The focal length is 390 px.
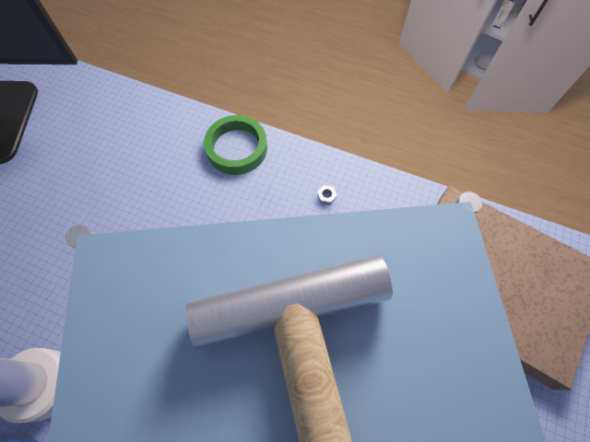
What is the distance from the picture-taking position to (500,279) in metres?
0.52

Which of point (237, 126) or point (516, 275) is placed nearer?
point (516, 275)

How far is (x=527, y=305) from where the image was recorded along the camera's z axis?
505 mm

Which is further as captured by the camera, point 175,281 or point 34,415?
point 34,415

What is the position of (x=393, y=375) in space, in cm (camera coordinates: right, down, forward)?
(5.4, 8.5, 21.6)

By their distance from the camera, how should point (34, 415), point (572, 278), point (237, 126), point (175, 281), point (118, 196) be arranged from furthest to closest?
point (237, 126) > point (118, 196) > point (572, 278) > point (34, 415) > point (175, 281)

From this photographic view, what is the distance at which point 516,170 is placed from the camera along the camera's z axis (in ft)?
5.01

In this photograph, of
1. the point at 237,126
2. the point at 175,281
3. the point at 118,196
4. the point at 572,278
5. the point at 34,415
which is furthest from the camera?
the point at 237,126

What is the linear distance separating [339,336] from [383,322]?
2.7 cm

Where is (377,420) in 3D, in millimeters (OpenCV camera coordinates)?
(44, 106, 207)

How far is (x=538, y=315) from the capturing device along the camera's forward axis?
0.50 meters

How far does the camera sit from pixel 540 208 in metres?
1.46

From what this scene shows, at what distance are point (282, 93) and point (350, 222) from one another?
60.38 inches

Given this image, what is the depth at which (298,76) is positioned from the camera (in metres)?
1.72

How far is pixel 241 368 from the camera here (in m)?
0.22

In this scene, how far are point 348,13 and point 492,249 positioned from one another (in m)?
1.71

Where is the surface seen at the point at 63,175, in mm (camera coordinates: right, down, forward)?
(-369, -73, 623)

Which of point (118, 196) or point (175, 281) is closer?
point (175, 281)

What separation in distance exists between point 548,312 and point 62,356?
536 millimetres

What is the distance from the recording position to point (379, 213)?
0.26 meters

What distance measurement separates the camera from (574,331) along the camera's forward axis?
1.612ft

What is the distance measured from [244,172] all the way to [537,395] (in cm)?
50.5

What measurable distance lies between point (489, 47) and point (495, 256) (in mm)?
1620
